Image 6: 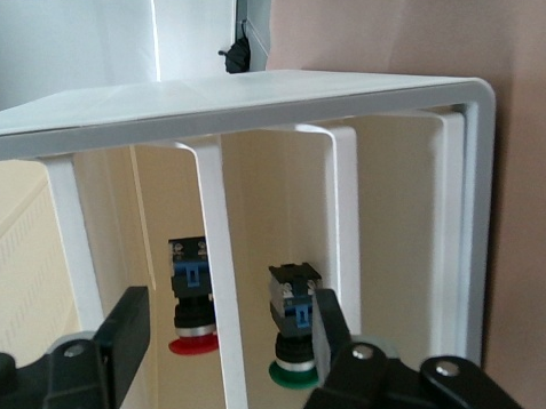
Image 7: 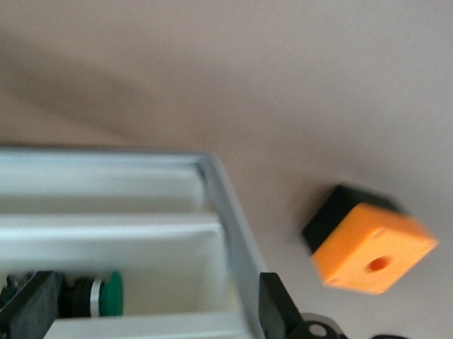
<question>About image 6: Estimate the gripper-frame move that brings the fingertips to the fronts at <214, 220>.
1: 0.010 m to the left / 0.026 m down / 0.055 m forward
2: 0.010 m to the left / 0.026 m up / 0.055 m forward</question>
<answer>2</answer>
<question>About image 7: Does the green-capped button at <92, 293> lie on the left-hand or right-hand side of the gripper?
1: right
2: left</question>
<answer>2</answer>
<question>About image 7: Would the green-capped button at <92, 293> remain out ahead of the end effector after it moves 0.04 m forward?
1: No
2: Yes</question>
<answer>2</answer>
